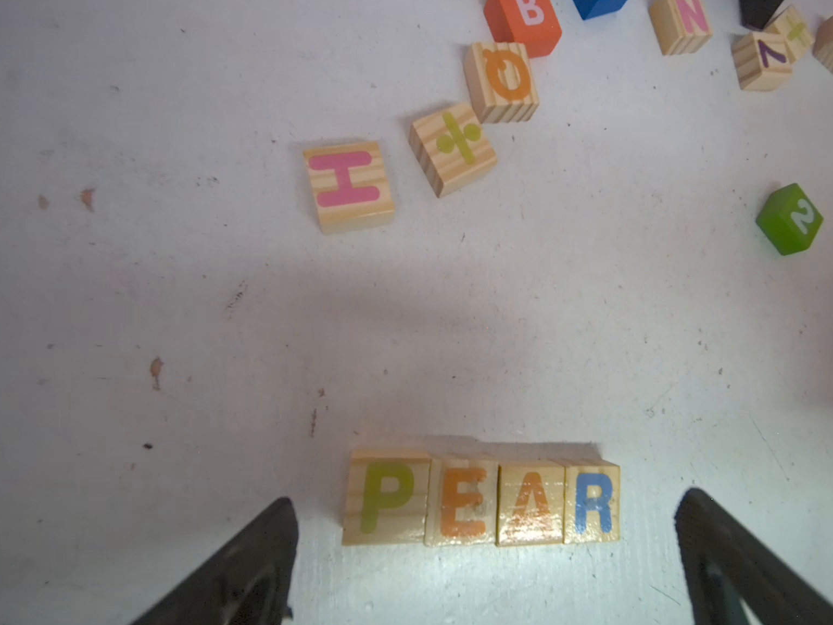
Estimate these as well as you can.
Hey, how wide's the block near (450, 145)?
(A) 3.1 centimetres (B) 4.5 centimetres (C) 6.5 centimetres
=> A
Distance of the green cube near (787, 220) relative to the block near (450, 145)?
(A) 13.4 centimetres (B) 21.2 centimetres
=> B
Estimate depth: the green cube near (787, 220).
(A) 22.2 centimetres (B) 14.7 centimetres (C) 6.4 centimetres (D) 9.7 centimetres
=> A
